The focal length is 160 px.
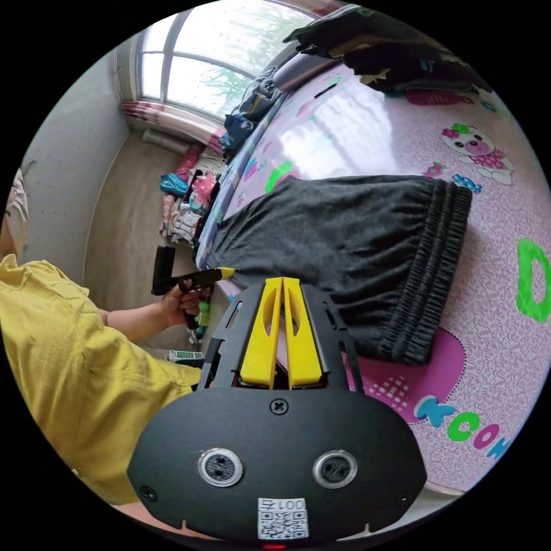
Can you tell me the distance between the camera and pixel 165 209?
2.401 meters

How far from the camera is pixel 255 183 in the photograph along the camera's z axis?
0.759m

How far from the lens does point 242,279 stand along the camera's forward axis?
542mm

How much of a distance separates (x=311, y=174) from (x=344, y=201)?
0.220m

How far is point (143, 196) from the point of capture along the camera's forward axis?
92.57 inches

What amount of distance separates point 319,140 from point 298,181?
0.617 ft

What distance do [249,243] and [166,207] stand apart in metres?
2.932

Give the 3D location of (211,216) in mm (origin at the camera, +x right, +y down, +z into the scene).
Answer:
(-575, -567, 1275)

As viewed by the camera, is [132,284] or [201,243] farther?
[132,284]

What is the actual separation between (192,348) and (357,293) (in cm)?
422.1

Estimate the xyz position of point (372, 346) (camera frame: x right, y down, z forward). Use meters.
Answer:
(0.115, 0.078, 0.166)

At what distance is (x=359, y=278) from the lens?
0.207 metres

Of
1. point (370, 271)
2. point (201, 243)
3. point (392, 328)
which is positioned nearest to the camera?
point (392, 328)

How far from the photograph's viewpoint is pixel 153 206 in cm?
253.1

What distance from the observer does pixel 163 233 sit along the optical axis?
2.484 metres

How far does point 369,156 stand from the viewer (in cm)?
25.2

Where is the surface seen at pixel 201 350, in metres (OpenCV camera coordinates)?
(-1.685, 1.540, 3.175)

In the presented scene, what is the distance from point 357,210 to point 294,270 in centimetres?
17.2

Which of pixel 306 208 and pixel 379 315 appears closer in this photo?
pixel 379 315

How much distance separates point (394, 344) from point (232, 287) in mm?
568

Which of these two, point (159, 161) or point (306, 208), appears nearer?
point (306, 208)

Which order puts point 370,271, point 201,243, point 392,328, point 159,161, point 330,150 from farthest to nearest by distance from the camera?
point 159,161, point 201,243, point 330,150, point 370,271, point 392,328

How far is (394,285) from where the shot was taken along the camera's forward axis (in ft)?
0.530
